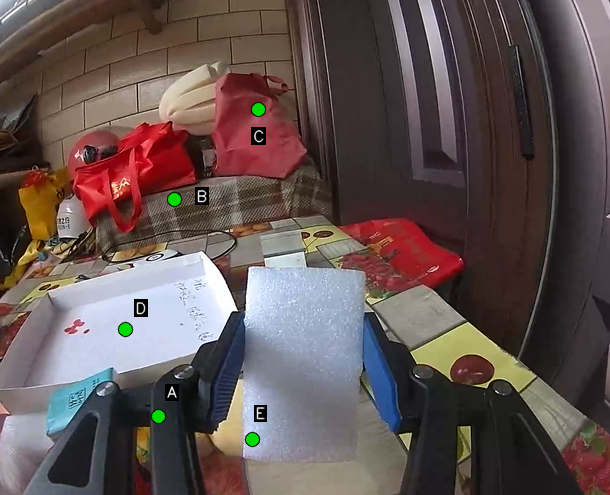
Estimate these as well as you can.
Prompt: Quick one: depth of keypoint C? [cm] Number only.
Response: 70.4

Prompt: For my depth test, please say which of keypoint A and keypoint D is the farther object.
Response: keypoint D

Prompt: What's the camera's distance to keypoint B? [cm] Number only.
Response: 71.3

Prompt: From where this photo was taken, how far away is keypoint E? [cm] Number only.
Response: 9.3

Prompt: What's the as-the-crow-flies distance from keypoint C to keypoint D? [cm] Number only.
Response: 65.0

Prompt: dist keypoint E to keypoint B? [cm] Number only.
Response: 74.0

